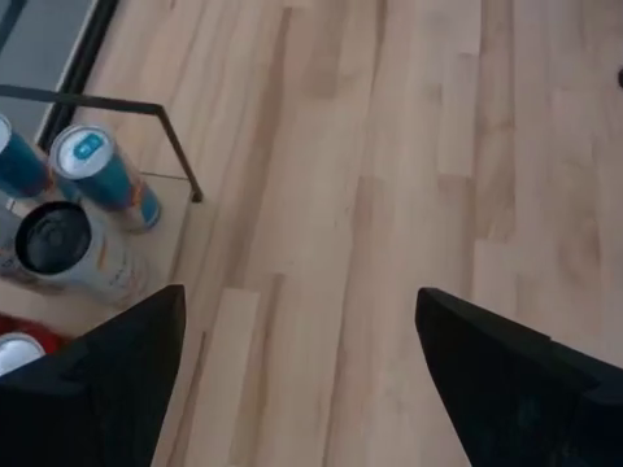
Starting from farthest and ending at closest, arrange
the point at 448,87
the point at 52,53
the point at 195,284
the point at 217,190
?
the point at 52,53, the point at 448,87, the point at 217,190, the point at 195,284

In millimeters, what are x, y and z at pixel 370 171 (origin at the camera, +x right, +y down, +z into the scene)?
(71, -76, 528)

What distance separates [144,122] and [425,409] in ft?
1.57

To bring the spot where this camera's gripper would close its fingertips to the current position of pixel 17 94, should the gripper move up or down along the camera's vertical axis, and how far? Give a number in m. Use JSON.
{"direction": "up", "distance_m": 0.138}

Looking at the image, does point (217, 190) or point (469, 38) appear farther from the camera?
point (469, 38)

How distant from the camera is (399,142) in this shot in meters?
0.54

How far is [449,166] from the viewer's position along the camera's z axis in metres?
0.54

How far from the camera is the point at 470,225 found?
0.51m

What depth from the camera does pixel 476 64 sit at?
1.939 feet

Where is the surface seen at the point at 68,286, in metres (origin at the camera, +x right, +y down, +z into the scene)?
(-0.173, 0.037, 0.283)

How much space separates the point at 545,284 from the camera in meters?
0.49

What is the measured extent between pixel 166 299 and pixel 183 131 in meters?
0.49

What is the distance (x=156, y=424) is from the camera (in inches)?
3.20

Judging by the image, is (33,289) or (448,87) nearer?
(33,289)

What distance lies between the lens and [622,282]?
49.7 cm

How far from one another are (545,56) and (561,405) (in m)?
0.66

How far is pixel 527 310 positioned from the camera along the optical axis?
479mm

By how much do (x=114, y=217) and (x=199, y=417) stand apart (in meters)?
0.22

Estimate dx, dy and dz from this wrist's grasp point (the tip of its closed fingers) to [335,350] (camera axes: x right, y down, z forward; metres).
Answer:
(0.025, 0.106, 0.343)

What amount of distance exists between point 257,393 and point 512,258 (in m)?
0.32

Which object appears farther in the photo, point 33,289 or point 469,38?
point 469,38

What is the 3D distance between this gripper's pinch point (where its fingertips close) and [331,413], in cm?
36.2

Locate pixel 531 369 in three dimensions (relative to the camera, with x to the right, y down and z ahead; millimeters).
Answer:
(36, 22, 72)

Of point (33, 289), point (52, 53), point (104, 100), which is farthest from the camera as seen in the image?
point (52, 53)

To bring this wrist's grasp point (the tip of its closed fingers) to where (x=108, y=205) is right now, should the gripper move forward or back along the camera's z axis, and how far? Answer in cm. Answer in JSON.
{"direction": "forward", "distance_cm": 25.0}

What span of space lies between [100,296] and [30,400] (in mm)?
315

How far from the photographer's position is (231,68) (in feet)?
1.88
